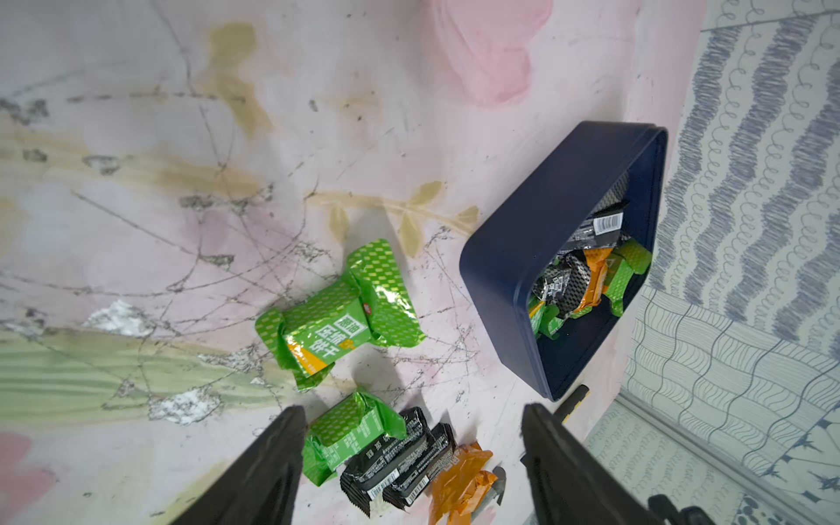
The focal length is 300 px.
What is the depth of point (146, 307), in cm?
12.2
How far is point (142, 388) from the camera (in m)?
0.13
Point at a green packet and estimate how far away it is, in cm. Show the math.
Location: (360, 310)
Endpoints: (266, 345), (405, 289)
Apparent span = √((405 − 266)² + (345 − 289)²) = 150 px
Physical span ≈ 7.5 cm
Depth = focal length × physical span / apparent span = 300 × 7.5 / 150 = 15.0 cm
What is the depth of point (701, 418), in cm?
67.0
